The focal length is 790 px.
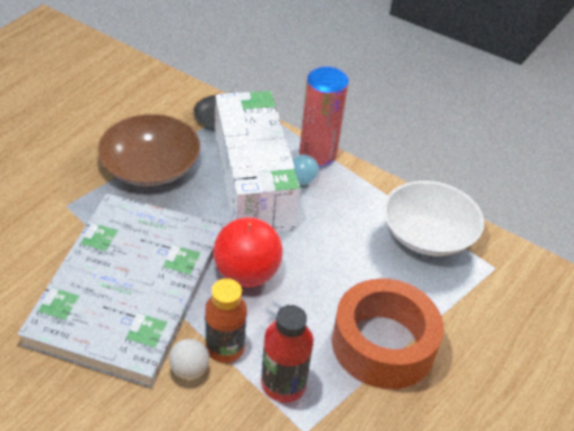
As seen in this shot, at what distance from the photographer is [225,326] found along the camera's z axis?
0.817 meters

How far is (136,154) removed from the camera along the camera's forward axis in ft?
3.556

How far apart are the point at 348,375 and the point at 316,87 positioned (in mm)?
361

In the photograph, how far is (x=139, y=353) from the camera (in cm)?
83.9

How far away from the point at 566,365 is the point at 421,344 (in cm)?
17.5

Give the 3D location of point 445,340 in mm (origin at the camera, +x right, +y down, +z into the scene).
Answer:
(175, 139, 913)

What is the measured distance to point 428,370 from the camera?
0.875 metres

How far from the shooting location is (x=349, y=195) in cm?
106.2

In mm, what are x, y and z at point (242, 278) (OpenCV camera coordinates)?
(-51, 71, 902)

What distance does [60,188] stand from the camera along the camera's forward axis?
3.392 feet

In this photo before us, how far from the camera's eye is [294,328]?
2.503 ft

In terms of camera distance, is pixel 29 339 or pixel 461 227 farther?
pixel 461 227

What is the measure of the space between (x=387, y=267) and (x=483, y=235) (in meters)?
0.140

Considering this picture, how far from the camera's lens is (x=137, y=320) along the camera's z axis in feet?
2.848

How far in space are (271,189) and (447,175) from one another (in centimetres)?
117.5
